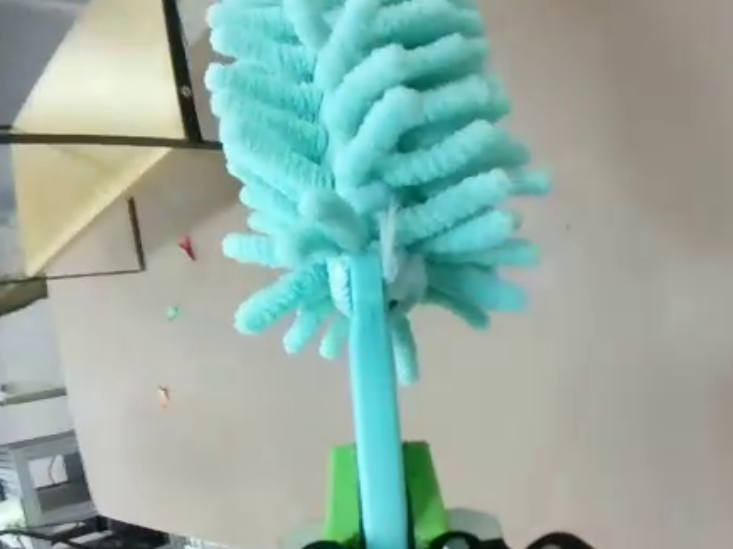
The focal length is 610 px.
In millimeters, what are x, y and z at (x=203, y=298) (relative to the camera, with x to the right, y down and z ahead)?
(-185, 27, 676)

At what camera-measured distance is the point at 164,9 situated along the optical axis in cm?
40.1

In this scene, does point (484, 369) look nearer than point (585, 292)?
No

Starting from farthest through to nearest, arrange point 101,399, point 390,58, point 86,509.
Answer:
1. point 86,509
2. point 101,399
3. point 390,58

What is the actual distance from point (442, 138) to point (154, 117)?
1.087ft

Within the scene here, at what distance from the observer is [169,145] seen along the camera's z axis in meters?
0.405

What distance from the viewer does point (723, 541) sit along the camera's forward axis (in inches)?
12.84

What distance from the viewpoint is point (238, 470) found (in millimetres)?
663

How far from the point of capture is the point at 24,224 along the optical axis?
63.3 centimetres

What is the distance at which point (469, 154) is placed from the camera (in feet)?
0.464

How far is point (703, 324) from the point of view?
0.337 metres

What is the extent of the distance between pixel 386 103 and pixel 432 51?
0.067 ft

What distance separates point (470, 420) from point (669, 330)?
6.66 inches

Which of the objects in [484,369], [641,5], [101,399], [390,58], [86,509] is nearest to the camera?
[390,58]

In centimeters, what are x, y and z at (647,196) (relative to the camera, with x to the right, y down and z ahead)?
(17.6, -5.0, 35.5)

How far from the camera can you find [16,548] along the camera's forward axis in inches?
73.89

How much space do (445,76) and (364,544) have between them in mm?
110

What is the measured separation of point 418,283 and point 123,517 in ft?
3.096

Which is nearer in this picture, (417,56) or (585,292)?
(417,56)

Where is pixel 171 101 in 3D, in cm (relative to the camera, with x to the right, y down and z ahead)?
(-13.4, -12.2, 40.2)

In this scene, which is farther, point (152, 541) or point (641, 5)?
point (152, 541)

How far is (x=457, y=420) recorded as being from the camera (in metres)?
0.464

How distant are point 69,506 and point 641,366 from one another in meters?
2.229
